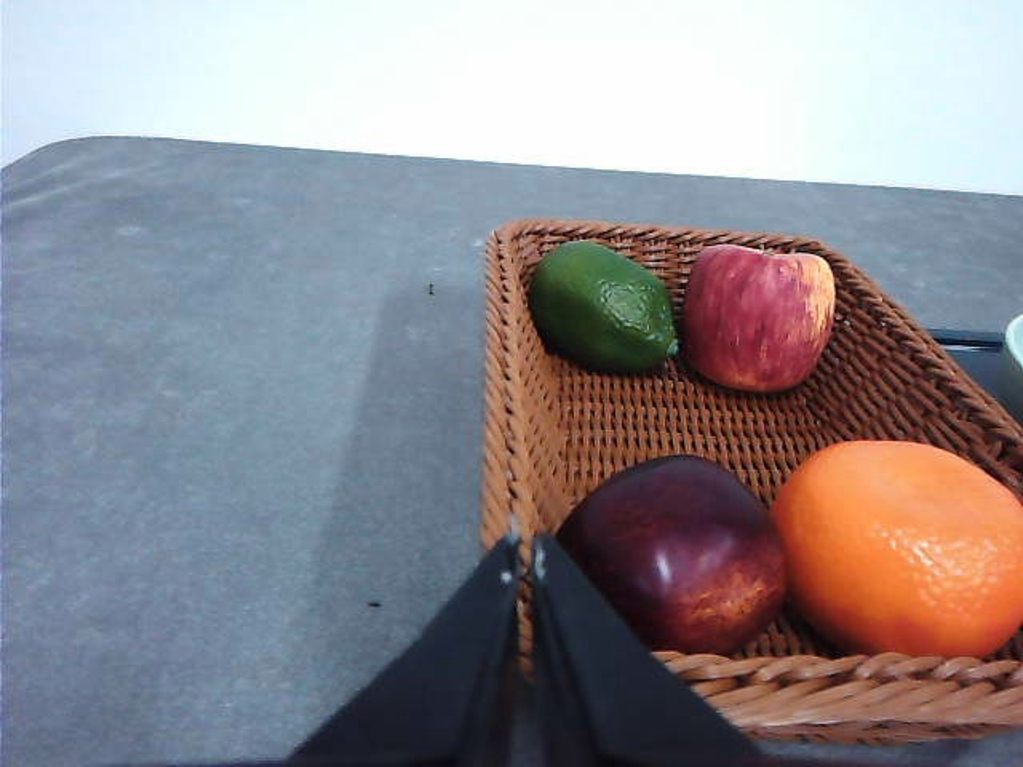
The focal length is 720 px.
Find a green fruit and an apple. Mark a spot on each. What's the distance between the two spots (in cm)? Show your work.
Green fruit: at (598, 304), depth ≈ 34.9 cm
Apple: at (758, 310), depth ≈ 33.0 cm
Difference across the image ≈ 7.1 cm
Depth difference = 34.9 - 33.0 = 1.9 cm
Distance = sqrt(difference across the image^2 + depth difference^2) = sqrt(7.1^2 + 1.9^2) = 7.3 cm
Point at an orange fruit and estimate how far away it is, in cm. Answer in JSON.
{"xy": [900, 536], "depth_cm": 20.9}
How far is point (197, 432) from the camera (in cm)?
32.9
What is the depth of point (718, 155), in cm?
71.8
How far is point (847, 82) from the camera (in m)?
0.68
